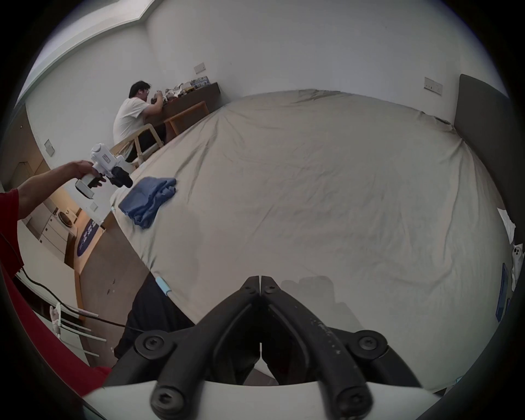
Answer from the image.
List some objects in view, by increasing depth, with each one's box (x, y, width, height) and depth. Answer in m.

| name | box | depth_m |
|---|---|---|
| blue cloth | [119, 177, 57, 52] | 0.371 |
| brown wooden desk | [145, 82, 75, 50] | 1.273 |

